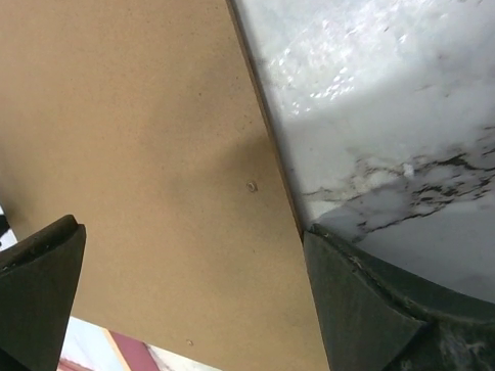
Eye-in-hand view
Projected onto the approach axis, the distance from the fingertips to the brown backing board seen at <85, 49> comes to 9 cm.
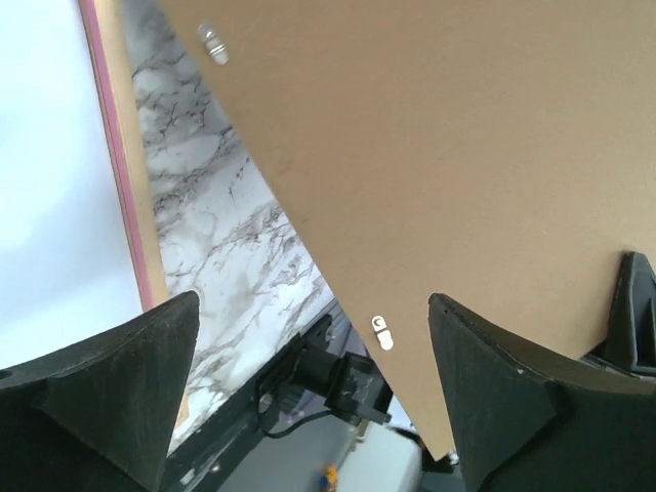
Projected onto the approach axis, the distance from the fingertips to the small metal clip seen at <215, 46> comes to 14 cm.
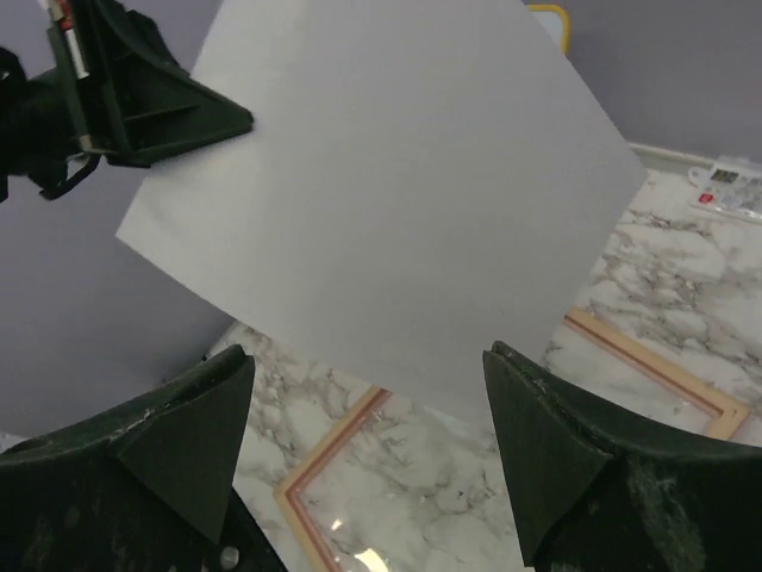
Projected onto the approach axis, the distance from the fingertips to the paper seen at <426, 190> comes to 19 cm.
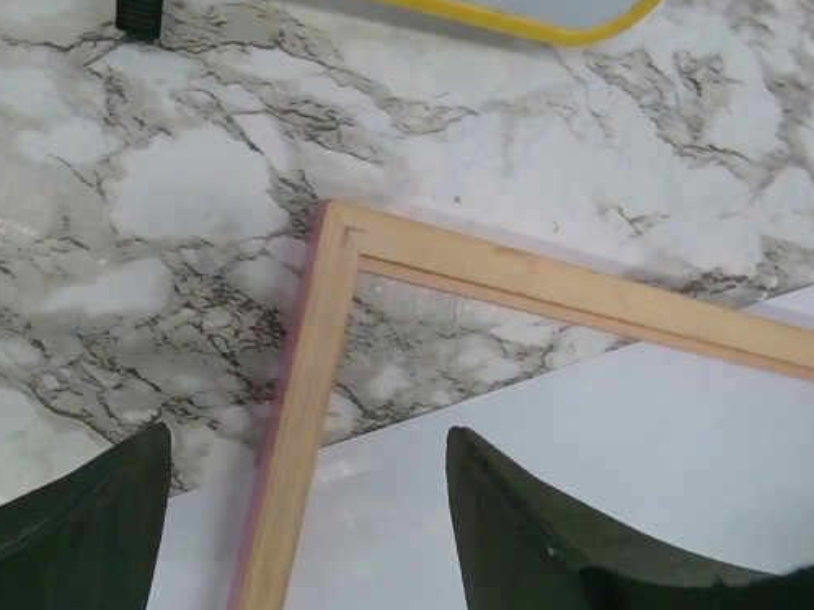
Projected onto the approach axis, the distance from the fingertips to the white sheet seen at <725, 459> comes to 7 cm.
